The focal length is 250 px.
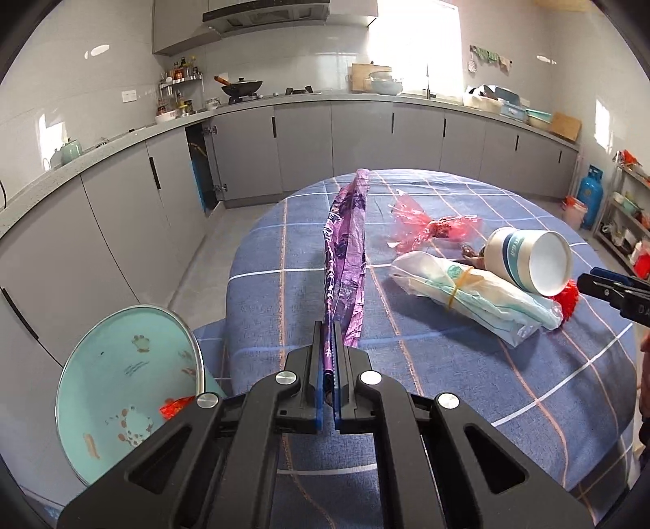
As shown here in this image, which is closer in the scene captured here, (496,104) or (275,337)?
(275,337)

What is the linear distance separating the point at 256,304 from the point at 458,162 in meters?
2.105

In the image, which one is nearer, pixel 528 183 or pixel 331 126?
pixel 331 126

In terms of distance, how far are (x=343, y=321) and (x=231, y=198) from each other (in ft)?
6.206

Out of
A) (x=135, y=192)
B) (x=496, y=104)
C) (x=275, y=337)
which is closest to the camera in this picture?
(x=275, y=337)

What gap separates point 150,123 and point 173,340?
79.14 inches

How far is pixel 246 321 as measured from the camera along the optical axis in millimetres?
196

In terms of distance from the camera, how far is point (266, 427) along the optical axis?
56 mm

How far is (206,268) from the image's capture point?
1.253 m

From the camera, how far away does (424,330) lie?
191 mm

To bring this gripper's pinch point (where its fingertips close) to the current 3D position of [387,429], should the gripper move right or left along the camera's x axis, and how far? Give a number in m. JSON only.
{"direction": "right", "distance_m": 0.017}

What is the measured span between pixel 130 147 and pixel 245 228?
98.6cm

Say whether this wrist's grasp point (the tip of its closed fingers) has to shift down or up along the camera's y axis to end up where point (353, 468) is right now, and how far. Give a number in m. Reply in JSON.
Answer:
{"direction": "down", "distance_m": 0.079}

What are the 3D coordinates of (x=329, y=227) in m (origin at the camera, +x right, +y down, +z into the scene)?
(0.003, -0.031, 0.192)

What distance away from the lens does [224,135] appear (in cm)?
147.4

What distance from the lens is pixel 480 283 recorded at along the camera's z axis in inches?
6.93

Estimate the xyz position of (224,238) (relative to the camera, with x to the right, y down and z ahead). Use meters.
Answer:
(-0.636, -0.181, 1.486)

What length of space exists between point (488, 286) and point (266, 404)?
18.3 cm

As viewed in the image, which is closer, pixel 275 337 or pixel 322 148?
pixel 275 337

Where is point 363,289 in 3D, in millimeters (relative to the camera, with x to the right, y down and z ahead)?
(25, 14, 161)

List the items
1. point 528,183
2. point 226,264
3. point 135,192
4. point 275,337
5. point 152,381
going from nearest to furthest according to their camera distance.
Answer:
point 275,337 < point 152,381 < point 135,192 < point 226,264 < point 528,183

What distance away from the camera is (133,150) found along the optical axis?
65.4 centimetres

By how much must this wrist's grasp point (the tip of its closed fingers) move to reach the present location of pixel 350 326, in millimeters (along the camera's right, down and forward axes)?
(15, -1, 11)

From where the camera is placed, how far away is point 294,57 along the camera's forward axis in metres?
1.573

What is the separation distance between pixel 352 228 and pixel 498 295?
128mm

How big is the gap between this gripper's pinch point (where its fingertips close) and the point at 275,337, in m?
0.067

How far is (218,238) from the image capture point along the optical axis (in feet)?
4.907
